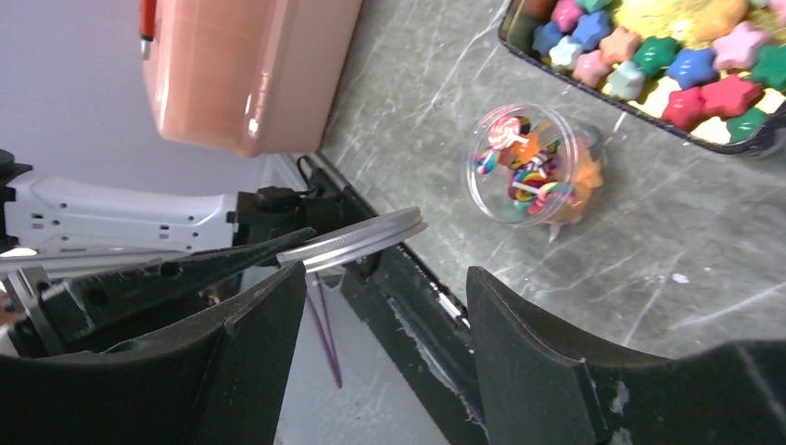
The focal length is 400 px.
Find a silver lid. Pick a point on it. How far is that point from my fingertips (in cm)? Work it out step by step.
Where the fingertips would meet: pixel (384, 271), depth ≈ 14.9 cm
Silver lid: pixel (342, 246), depth ≈ 19.8 cm
Forward = object depth − fingertip depth = 19.8 − 14.9 = 4.9 cm
Right of the fingertips ≈ -2.3 cm
Down from the fingertips ≈ -0.6 cm
Straight-line distance = √(forward² + right² + down²) = √(4.9² + (-2.3)² + (-0.6)²) = 5.4 cm
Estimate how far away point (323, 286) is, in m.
0.592
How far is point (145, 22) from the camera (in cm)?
46.2
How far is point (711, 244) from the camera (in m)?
0.232
